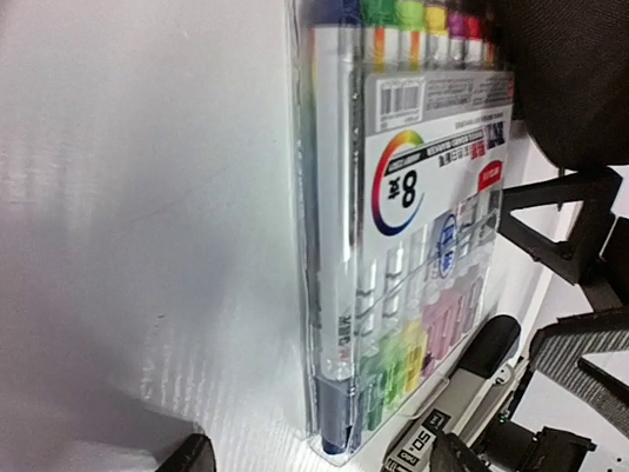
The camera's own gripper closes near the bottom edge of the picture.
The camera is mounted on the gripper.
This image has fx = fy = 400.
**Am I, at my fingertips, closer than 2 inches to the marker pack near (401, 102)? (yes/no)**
no

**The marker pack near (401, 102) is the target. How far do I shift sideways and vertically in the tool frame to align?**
right 0.7 inches, up 3.1 inches

